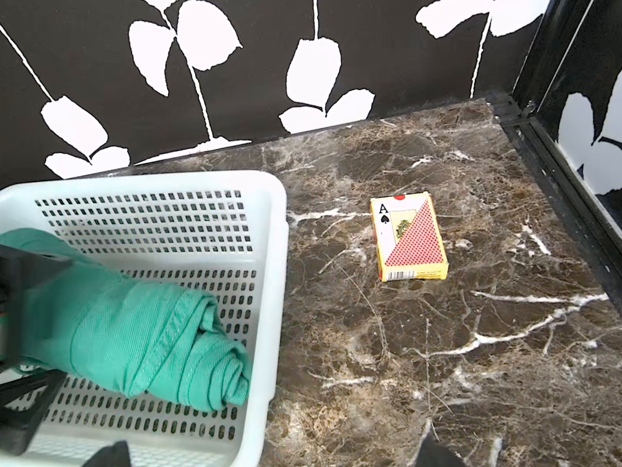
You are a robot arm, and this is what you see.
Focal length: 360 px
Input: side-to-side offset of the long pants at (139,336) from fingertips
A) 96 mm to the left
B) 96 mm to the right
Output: A)
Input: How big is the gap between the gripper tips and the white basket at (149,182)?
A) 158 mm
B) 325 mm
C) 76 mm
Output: B)
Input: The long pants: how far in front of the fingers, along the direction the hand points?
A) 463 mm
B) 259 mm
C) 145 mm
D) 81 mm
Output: C)
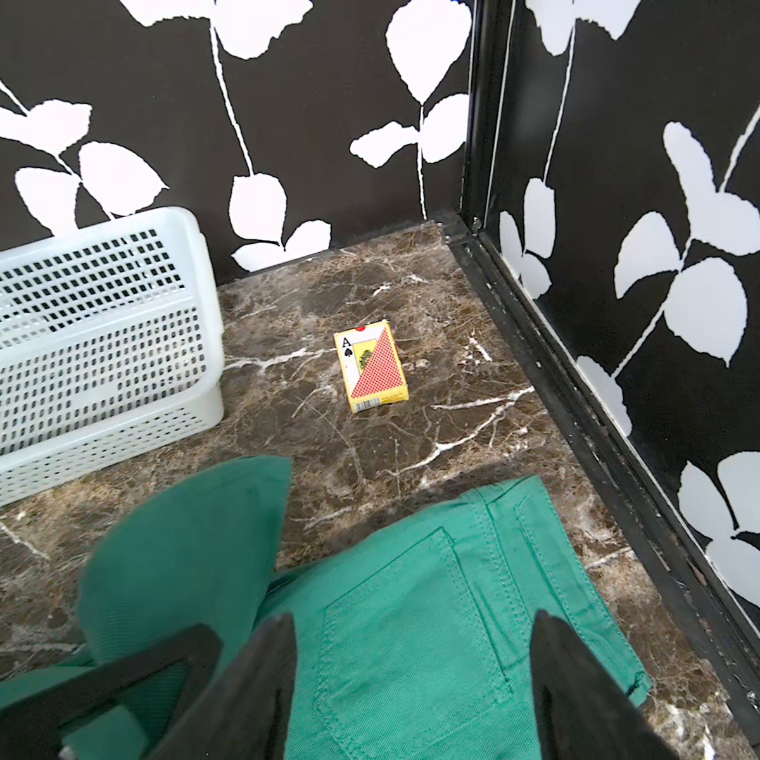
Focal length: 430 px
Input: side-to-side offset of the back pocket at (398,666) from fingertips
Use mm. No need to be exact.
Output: 8 mm to the left.
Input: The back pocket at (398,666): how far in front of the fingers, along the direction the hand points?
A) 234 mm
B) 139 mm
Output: B)
